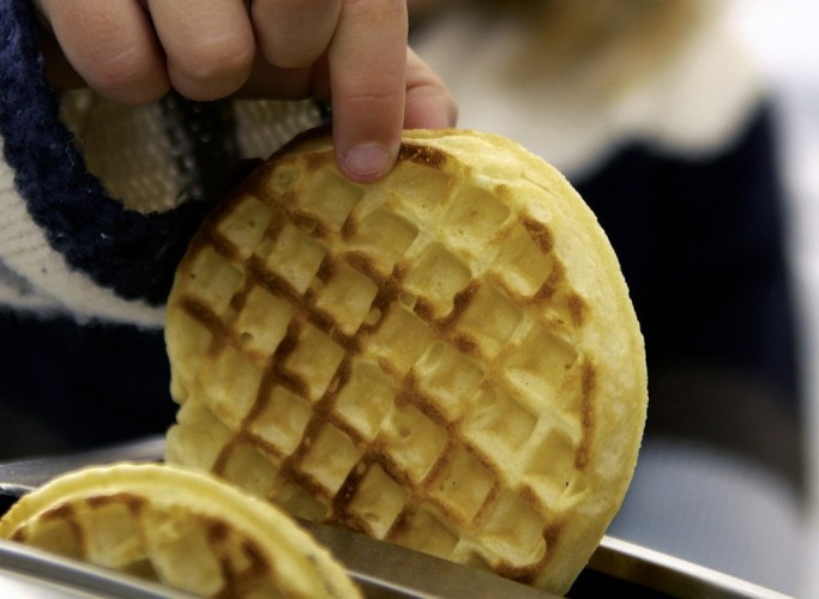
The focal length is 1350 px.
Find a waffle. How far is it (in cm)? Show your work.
Position in the image: (414, 352)
Edges: (187, 255), (637, 449)
Size in the image = √((637 − 187)² + (449 − 255)²) = 490 px
True size ≈ 9.8 cm
Depth = focal length × true size ÷ size in the image = 1350 × 9.8 ÷ 490 = 27.0 cm
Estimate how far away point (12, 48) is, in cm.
27.2
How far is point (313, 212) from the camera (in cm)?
28.2
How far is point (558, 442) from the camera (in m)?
0.257
